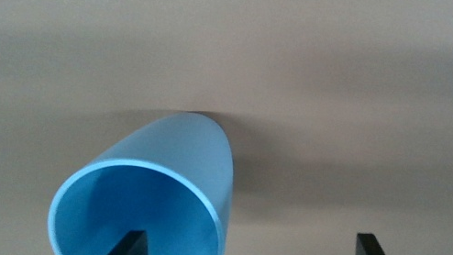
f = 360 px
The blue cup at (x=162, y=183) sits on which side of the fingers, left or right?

left

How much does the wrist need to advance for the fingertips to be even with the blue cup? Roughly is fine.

approximately 8cm

